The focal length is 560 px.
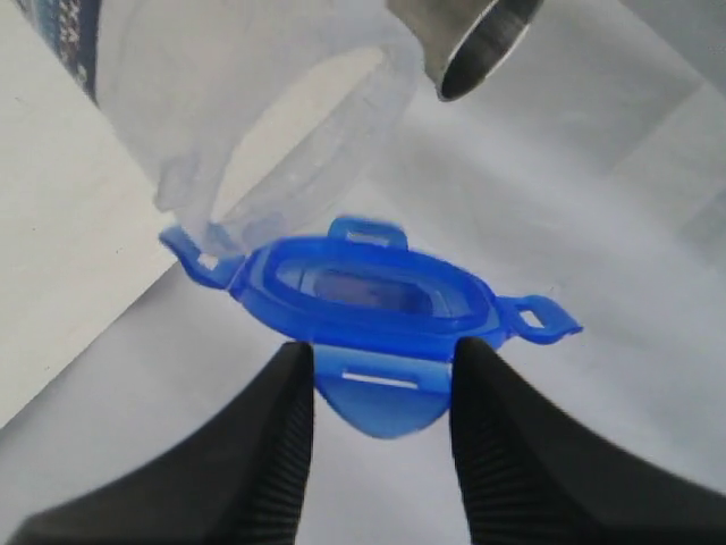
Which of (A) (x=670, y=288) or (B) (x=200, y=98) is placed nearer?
(B) (x=200, y=98)

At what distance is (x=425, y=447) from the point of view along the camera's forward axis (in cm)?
7.3

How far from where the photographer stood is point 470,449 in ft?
0.242

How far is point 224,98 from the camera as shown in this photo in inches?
5.00

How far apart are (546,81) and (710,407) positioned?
30.8 cm

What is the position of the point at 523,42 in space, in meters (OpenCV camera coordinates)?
(0.149, -0.192, 0.519)

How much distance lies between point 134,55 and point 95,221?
12.17 inches

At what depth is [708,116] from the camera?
1.547 ft

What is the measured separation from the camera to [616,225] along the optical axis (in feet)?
1.580

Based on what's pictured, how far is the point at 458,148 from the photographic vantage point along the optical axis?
20.54 inches

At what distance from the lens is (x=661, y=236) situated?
472mm

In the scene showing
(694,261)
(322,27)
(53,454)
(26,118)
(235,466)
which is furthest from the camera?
(53,454)

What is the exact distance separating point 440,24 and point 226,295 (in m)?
0.351

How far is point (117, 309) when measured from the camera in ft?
1.818

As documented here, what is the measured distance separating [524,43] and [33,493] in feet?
2.162

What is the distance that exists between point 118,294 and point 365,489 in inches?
20.50

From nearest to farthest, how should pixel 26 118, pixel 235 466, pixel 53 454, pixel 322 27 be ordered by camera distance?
pixel 235 466 → pixel 322 27 → pixel 26 118 → pixel 53 454

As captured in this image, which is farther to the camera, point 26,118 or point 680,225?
point 680,225

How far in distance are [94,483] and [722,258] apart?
614 millimetres

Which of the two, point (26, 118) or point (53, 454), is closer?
point (26, 118)

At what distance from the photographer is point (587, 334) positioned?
1.582ft

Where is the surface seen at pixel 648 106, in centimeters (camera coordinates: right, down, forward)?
(24.5, -12.4, 48.4)

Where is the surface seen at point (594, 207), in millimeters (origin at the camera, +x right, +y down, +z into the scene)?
(202, -38, 487)
